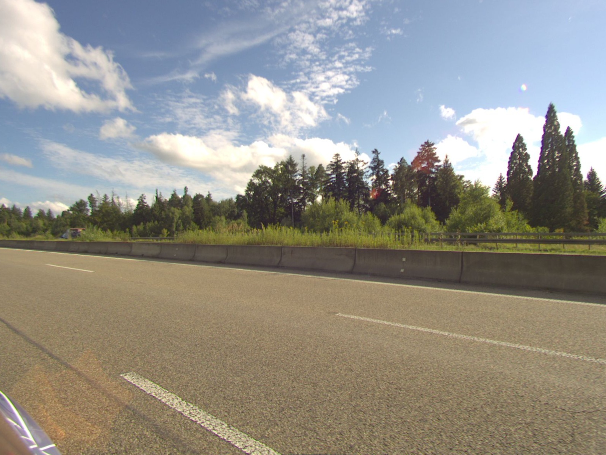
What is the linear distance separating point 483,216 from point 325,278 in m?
30.5

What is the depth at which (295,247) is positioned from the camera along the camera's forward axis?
1489cm

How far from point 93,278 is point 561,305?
508 inches

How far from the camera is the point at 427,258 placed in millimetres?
10601

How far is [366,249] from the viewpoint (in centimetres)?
1208

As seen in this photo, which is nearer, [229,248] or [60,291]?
[60,291]

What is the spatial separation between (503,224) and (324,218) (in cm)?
1842

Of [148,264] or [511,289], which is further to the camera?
[148,264]

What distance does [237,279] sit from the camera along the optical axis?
11804 millimetres

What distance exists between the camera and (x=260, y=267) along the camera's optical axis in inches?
596

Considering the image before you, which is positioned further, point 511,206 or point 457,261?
point 511,206

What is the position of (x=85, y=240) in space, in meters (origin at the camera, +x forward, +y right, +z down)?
(31.41, -17.70, 1.02)

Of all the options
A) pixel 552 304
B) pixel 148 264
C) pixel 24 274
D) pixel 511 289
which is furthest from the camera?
pixel 148 264

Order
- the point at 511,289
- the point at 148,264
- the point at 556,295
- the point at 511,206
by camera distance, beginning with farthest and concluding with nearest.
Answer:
the point at 511,206 → the point at 148,264 → the point at 511,289 → the point at 556,295

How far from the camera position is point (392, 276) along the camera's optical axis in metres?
11.2

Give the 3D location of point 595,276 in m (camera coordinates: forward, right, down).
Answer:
(7.95, 6.33, 1.03)

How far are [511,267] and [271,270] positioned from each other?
309 inches

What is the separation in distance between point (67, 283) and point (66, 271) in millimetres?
4578

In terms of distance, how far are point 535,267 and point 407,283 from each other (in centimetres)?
304

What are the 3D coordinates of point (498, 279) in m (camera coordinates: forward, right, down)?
(9.17, 4.83, 1.24)

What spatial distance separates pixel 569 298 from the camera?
7.50 m

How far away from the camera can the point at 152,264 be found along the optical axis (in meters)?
18.2

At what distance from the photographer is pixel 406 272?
430 inches
